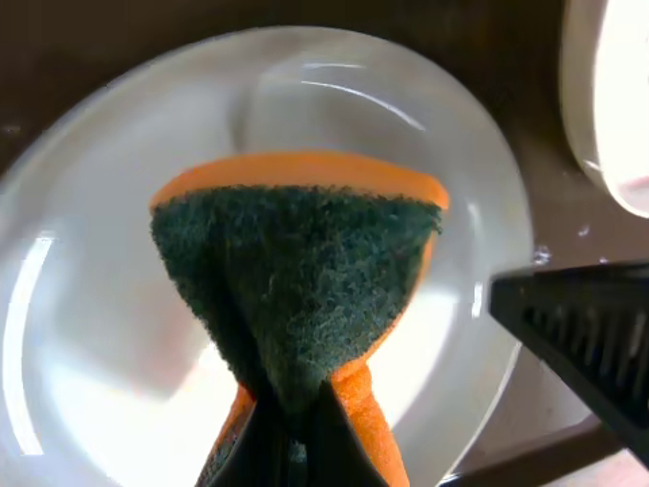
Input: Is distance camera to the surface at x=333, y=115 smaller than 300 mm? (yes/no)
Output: yes
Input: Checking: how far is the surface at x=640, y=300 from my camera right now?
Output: about 131 mm
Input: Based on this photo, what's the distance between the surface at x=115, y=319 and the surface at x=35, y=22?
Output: about 81 mm
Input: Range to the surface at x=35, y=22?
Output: about 97 mm
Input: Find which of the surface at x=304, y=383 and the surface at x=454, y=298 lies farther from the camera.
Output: the surface at x=454, y=298
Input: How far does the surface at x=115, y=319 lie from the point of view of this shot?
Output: about 130 mm
